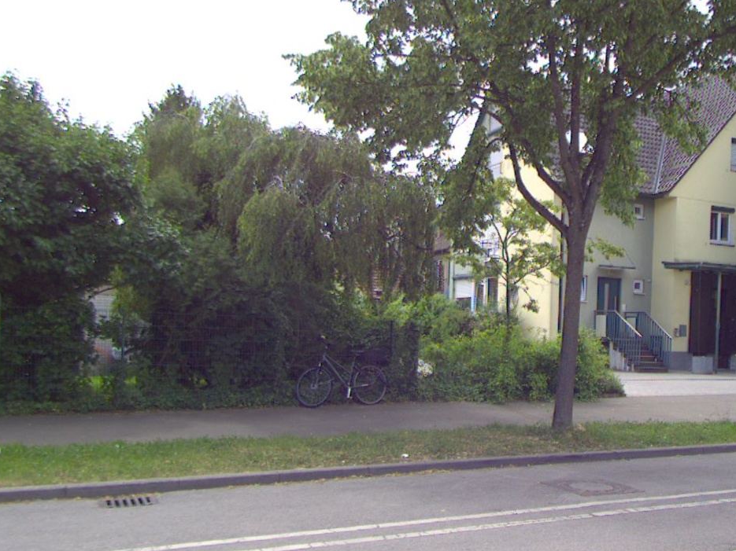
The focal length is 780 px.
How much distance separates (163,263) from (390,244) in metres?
5.48

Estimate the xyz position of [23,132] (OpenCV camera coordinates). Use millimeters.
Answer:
(-4784, -1899, 11566)

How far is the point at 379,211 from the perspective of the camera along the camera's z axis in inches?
564

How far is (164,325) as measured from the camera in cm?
1446

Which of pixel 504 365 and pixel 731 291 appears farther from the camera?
pixel 731 291

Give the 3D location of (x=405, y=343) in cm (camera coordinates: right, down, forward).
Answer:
(71, 122, 1443)

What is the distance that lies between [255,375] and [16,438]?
6.38 meters

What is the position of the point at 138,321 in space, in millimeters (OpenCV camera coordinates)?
(-4219, 853, 14850)

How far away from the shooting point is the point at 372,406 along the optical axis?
13.0 metres

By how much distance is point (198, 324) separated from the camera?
14750 mm

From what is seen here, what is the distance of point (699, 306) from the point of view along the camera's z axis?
27.3 metres

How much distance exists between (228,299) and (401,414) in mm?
3508

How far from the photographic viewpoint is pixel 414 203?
48.2 ft

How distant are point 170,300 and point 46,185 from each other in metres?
2.75

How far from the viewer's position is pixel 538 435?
33.2 ft

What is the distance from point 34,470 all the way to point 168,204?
6.72 m

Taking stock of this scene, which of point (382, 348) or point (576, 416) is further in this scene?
point (382, 348)

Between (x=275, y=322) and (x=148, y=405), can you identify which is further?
(x=275, y=322)

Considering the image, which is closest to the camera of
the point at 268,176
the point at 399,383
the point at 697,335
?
the point at 268,176

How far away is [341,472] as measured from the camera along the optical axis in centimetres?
825

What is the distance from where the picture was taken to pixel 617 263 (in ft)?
91.3

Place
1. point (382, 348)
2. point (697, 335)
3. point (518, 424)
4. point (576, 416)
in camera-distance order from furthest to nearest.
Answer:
point (697, 335) > point (382, 348) > point (576, 416) > point (518, 424)

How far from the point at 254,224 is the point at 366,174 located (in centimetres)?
293
